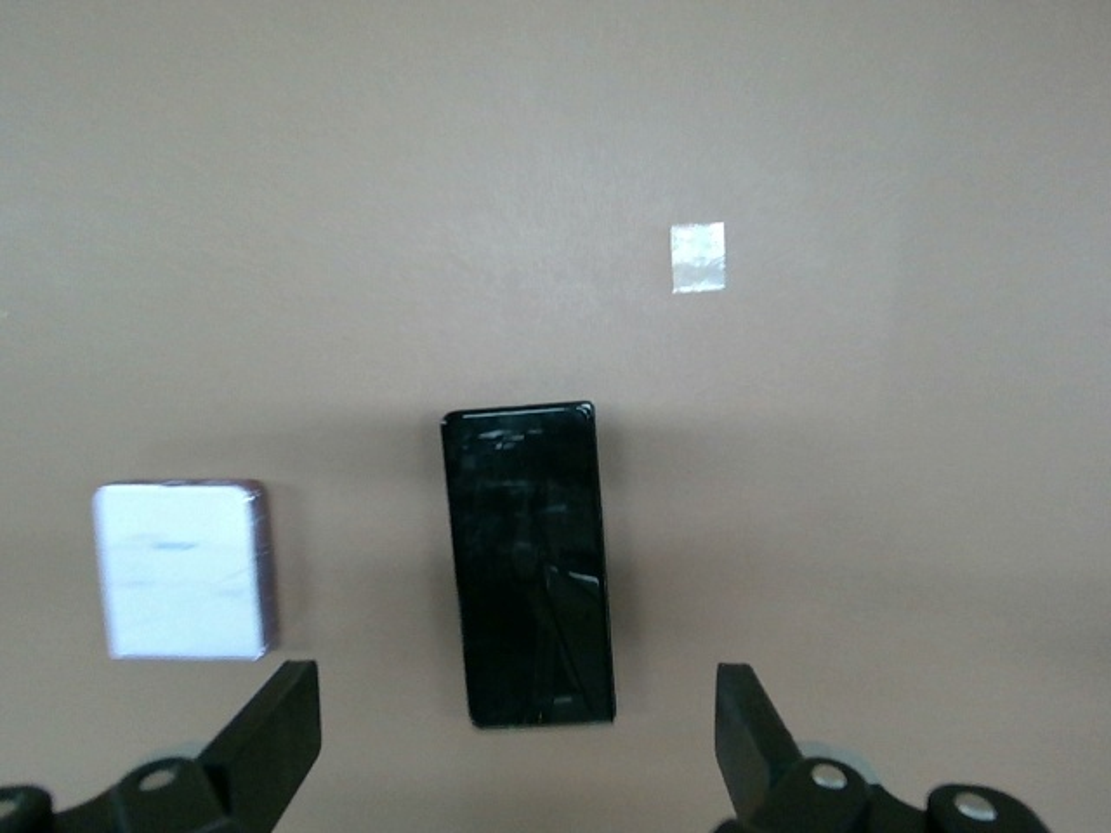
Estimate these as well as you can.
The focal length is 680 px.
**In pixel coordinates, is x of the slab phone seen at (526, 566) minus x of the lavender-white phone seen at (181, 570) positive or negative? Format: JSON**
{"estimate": "positive"}

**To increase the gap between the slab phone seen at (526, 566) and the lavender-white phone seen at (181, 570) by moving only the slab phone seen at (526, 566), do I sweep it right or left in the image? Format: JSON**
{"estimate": "right"}

